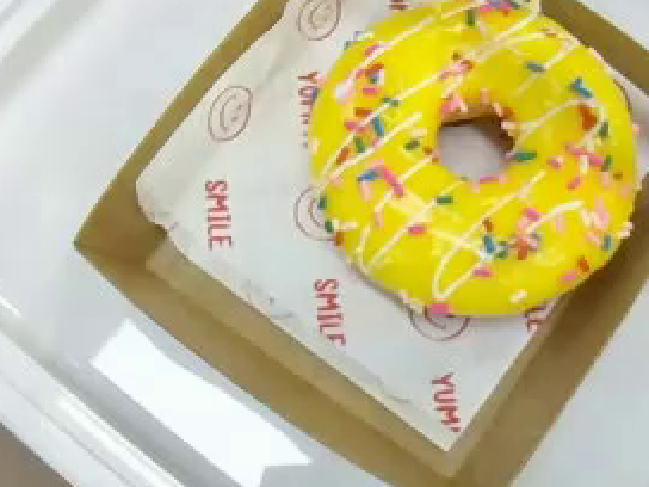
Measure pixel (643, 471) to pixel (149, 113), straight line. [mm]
183
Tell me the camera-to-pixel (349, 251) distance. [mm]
231
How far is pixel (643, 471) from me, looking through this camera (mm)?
236
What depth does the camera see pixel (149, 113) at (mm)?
260
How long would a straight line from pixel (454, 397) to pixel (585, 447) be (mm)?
42
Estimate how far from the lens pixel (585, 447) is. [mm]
238
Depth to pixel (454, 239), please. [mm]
221
